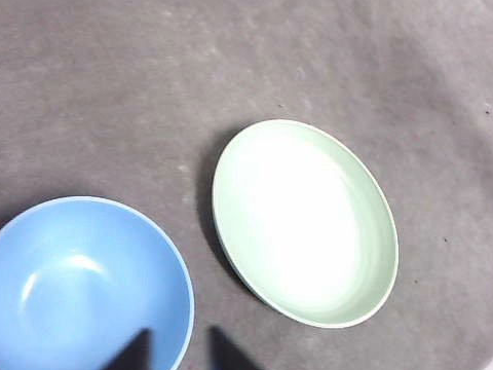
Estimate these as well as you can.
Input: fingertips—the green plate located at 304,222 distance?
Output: 346 millimeters
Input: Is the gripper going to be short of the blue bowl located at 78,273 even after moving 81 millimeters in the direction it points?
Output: yes
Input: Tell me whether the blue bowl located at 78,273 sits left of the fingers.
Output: yes
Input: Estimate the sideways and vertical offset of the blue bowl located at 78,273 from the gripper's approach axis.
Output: left by 76 millimeters, down by 79 millimeters
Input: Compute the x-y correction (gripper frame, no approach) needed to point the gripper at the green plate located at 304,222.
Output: right by 117 millimeters, down by 80 millimeters
